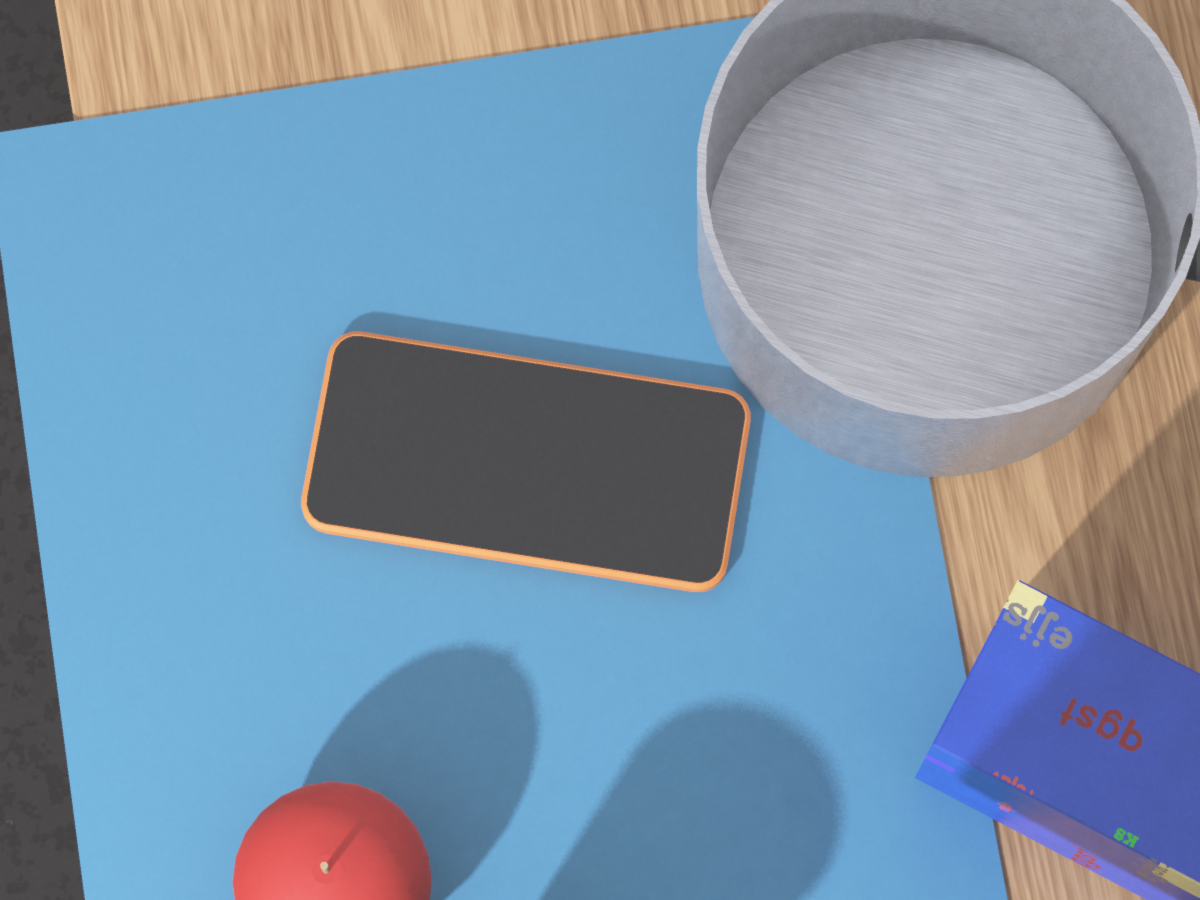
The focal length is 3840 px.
Query: please estimate depth for the phone @ (526, 461)
Answer in m.
Result: Somewhere near 1.35 m.
Query: What's the depth to the surface at (457, 392), in m?
Result: Around 1.35 m.
Query: In three-dimensional space, how far apart are the surface at (951, 450) and the phone @ (526, 461), in m?
Result: Around 0.15 m.
